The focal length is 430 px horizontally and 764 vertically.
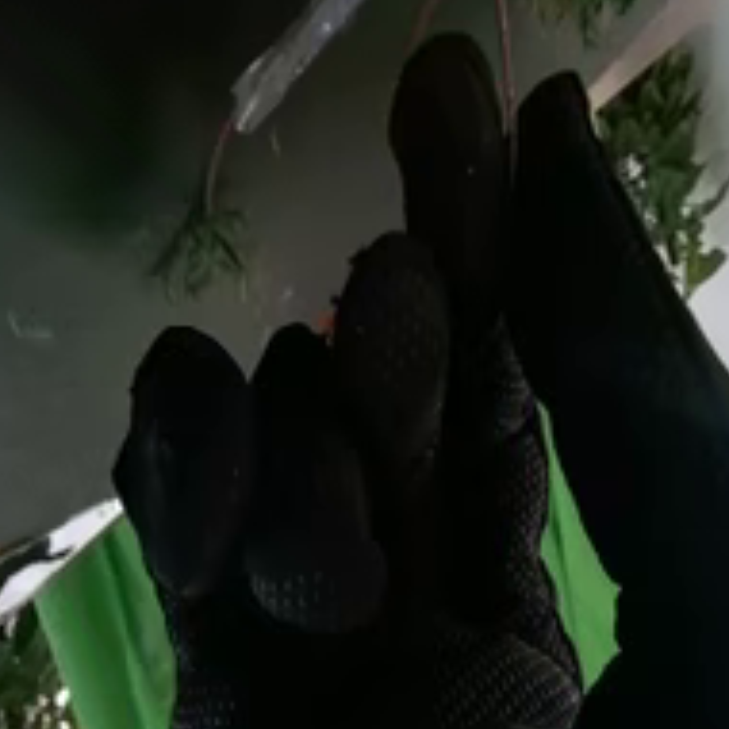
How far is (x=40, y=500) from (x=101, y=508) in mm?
125

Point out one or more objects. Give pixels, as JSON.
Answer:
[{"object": "brown stem", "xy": [504, 24]}]

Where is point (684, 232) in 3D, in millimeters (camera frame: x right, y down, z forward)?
(2046, -476, 2702)

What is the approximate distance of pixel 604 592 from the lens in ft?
4.950

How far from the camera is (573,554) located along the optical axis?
1488mm

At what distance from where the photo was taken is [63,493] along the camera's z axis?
0.734ft

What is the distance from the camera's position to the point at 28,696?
7.647 ft

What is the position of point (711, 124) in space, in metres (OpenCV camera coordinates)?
(2.182, -0.848, 2.663)

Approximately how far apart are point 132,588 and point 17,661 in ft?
5.111

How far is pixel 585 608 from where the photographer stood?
1.495 m

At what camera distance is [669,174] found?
2.695 metres

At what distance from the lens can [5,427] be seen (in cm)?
13.2

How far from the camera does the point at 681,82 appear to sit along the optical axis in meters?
2.719

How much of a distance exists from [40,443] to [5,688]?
2956 mm
